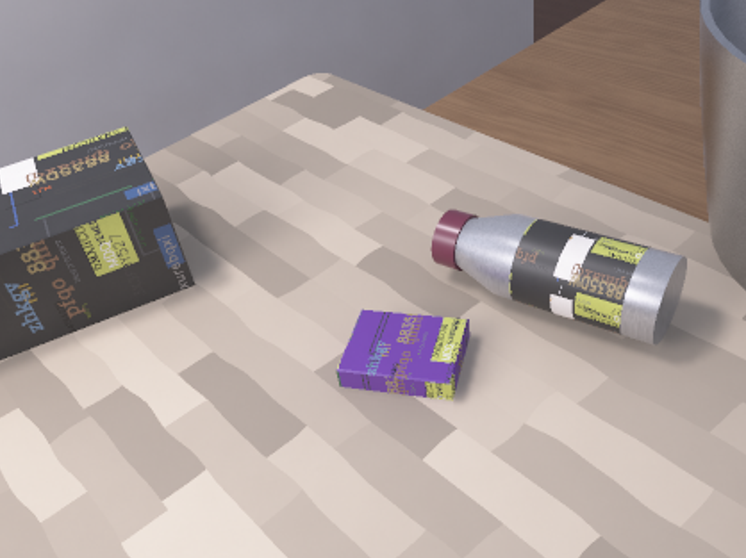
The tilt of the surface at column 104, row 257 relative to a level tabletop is 90 degrees.
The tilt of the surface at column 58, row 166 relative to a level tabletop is 0 degrees.
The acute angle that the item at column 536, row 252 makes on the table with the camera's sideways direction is 34 degrees.
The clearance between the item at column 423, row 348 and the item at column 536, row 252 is 22 millimetres.
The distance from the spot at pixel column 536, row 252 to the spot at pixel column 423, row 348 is 69 millimetres.
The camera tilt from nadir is 51 degrees.
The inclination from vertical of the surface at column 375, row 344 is 90 degrees.
